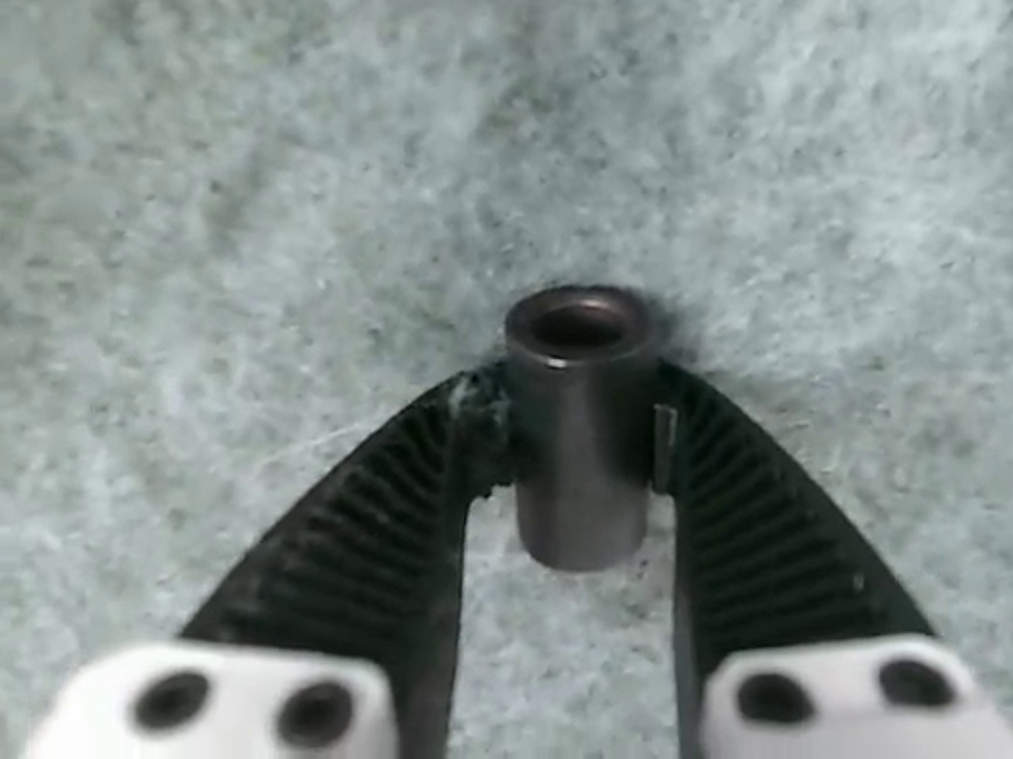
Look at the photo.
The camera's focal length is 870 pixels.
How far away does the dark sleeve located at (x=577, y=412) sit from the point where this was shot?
That's 10.3cm.
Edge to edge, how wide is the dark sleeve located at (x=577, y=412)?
It's about 1.6cm across.
